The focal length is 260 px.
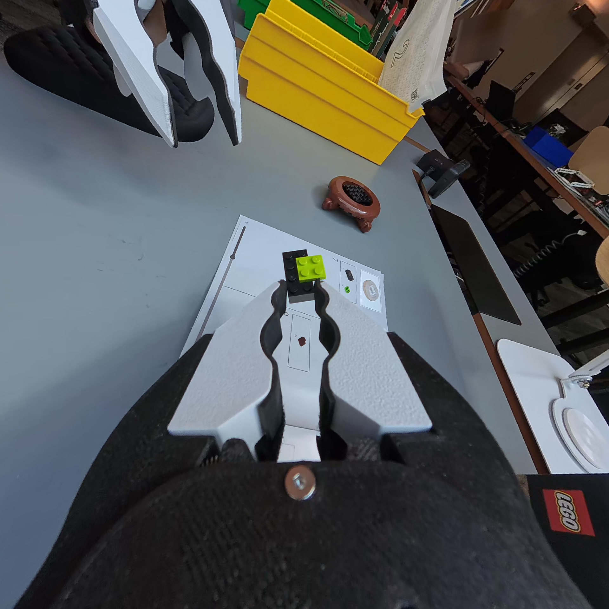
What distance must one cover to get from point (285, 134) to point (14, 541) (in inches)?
18.99

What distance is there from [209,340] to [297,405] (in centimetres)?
10.9

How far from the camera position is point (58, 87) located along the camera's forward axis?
9.76 inches

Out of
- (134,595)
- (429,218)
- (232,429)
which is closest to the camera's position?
(134,595)

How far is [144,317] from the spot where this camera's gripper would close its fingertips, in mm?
114

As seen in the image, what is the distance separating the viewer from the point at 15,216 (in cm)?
17.6

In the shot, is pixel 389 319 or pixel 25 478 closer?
pixel 25 478

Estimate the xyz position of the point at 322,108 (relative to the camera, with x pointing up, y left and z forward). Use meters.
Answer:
(0.320, -0.029, 0.418)

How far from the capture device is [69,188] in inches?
8.05

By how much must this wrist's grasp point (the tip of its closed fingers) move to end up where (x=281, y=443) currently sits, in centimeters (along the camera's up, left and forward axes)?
(-10.4, 1.4, 1.5)

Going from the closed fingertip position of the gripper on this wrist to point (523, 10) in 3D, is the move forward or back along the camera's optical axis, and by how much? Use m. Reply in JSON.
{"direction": "forward", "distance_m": 4.612}

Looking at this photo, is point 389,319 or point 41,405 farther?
point 389,319

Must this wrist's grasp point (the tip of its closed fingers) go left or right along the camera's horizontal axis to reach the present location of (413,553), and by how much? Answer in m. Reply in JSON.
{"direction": "right", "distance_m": 0.019}

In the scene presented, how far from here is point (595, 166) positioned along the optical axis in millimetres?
1447

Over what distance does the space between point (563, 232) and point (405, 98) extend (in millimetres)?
1556

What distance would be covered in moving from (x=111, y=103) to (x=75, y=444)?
314 millimetres

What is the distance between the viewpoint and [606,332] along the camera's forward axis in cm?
135.8

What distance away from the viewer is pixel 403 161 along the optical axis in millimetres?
569

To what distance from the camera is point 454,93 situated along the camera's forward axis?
2.394m

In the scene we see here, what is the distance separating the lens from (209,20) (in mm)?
168

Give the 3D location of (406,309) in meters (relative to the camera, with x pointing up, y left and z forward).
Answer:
(-0.005, -0.120, 0.299)

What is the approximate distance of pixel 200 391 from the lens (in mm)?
73

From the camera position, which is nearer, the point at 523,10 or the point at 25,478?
the point at 25,478

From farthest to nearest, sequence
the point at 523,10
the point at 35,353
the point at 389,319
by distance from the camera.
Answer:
the point at 523,10 > the point at 389,319 > the point at 35,353

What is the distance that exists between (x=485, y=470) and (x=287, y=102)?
0.516 m

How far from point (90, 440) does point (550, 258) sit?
203.8 cm

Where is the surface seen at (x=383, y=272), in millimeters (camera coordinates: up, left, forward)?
(40, -98, 318)
